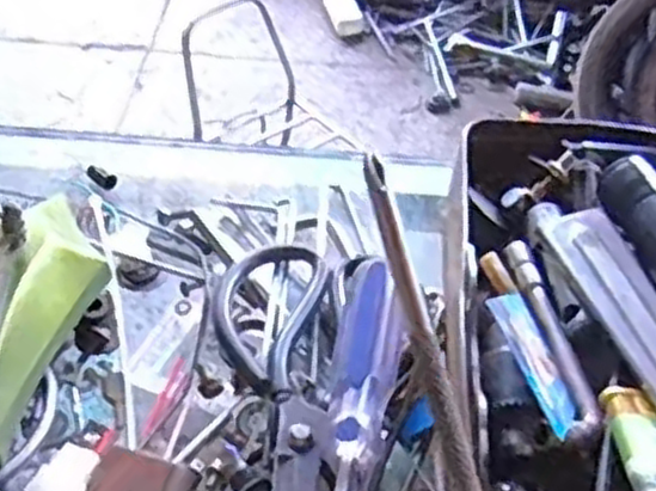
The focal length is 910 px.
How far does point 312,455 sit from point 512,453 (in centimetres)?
7.9

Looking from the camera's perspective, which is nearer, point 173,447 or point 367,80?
point 173,447

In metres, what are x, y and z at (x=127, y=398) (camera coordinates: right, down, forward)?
(-0.088, 0.067, 0.395)

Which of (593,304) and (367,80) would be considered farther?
(367,80)

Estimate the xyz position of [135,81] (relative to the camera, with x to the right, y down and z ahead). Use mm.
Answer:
(-478, -404, 2268)

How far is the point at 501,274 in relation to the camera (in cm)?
41.8

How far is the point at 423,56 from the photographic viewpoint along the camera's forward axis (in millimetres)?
2499

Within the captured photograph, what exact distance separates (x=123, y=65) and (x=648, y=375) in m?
2.100

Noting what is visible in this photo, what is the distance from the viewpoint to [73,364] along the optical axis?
0.408 m

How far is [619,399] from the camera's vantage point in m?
0.354

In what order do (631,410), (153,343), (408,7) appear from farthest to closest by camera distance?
(408,7), (153,343), (631,410)

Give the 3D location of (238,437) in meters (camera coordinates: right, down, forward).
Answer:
(-0.039, 0.083, 0.387)

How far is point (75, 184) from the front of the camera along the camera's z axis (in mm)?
506

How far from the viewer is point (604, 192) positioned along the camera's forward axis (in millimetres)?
420

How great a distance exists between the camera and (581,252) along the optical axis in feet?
1.322

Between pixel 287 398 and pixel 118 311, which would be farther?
pixel 118 311

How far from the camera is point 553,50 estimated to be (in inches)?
95.73

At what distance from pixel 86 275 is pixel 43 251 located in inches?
0.89

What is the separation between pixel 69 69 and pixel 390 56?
0.854 meters

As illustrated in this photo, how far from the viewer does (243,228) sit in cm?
48.1

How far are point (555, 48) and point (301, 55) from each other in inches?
26.56

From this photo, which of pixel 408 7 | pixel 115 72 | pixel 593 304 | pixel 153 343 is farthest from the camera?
pixel 408 7
